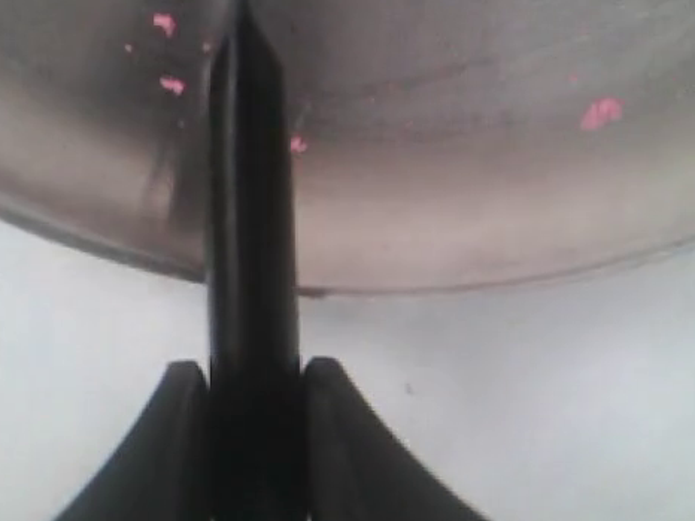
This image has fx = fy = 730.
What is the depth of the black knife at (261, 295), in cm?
11.7
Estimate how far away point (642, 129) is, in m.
0.134
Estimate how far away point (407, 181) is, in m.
0.139
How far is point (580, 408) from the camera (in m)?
0.170
